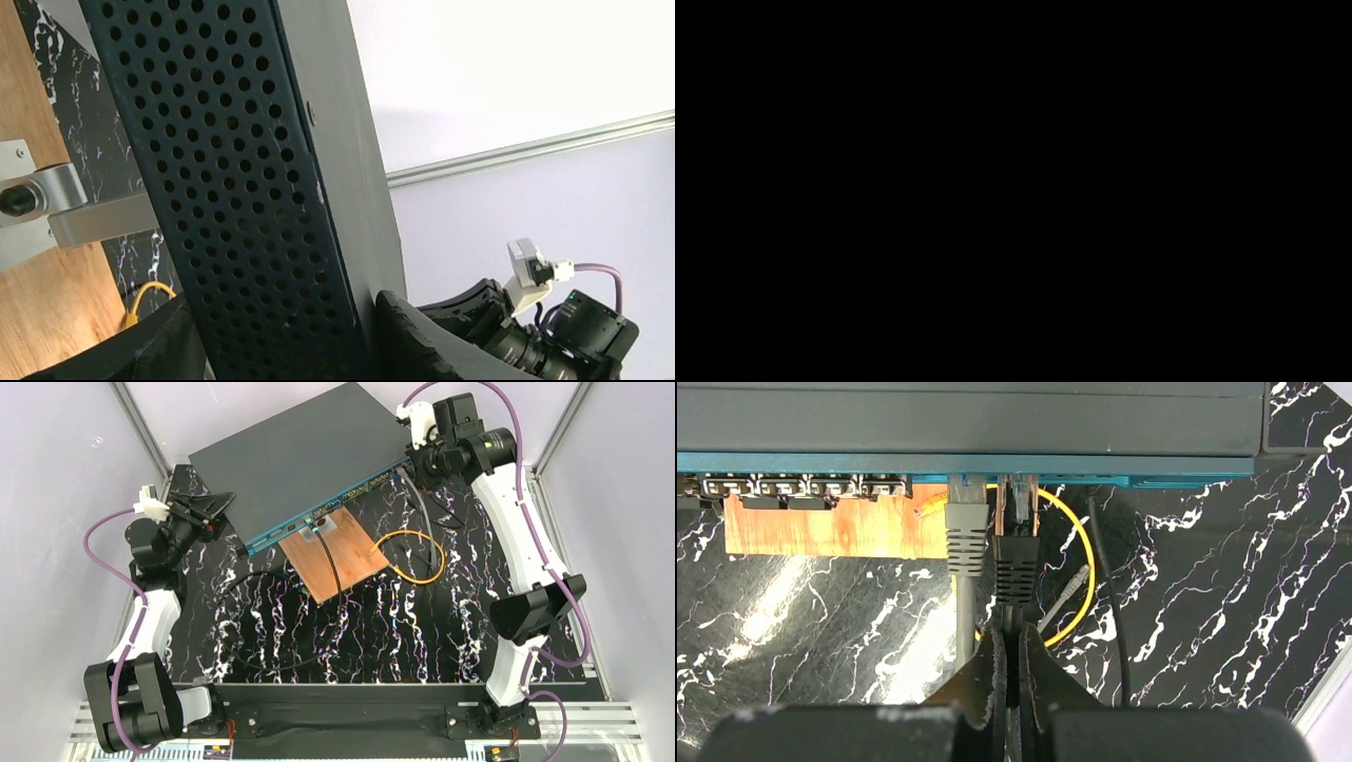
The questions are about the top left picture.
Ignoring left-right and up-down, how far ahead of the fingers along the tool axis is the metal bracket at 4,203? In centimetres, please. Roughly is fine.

16 centimetres.

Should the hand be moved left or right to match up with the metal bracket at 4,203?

Left.

